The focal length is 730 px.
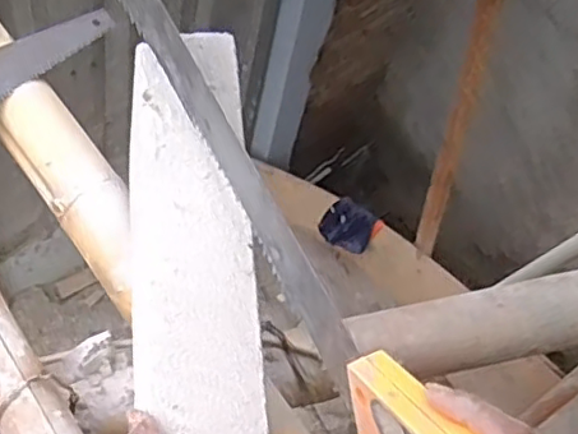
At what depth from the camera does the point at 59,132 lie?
74.1 centimetres

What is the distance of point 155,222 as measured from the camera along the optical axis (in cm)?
48.5

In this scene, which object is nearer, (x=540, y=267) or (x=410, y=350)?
(x=410, y=350)

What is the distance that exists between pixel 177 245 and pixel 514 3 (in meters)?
2.196

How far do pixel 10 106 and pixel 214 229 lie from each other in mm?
371

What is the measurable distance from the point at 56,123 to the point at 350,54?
2.193m

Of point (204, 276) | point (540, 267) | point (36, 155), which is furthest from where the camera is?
point (540, 267)

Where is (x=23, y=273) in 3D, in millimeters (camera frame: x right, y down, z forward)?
(-868, 183, 2298)

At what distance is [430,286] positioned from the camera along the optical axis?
8.584 feet

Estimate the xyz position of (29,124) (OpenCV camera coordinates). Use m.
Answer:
(-0.267, -0.096, 0.736)

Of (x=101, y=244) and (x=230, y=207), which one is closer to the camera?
(x=230, y=207)

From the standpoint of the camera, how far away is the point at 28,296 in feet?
7.637

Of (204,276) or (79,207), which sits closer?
(204,276)

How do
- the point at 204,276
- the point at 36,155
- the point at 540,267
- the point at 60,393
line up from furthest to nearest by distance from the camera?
the point at 540,267 > the point at 36,155 > the point at 60,393 > the point at 204,276

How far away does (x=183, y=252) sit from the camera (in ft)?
1.572

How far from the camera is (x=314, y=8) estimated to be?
2214mm

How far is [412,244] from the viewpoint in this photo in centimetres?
258.9

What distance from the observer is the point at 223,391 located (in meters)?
0.447

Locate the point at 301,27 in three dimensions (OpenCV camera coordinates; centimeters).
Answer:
(2.6, -55.3, 225.2)

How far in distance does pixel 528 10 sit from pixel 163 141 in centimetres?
215.9

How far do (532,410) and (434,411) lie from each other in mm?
2135

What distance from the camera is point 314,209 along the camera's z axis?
8.749 ft

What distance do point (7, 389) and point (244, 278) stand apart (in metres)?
0.279
